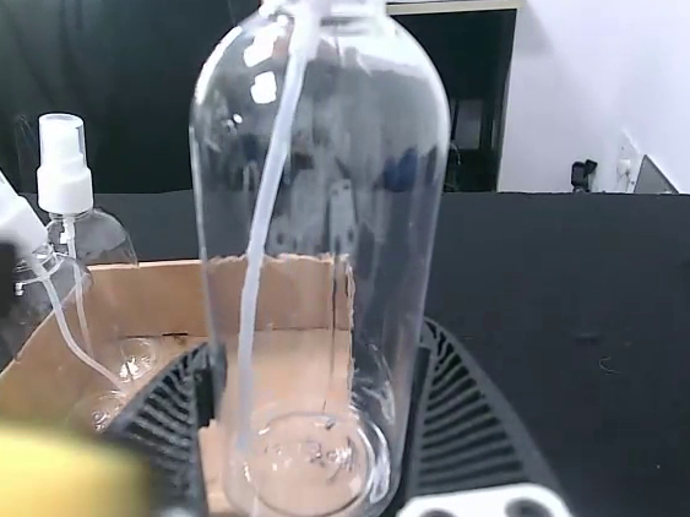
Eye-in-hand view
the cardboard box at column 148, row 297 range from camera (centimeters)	31.6
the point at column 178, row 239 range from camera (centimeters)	42.1
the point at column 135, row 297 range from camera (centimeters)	31.4
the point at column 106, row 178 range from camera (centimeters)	73.6
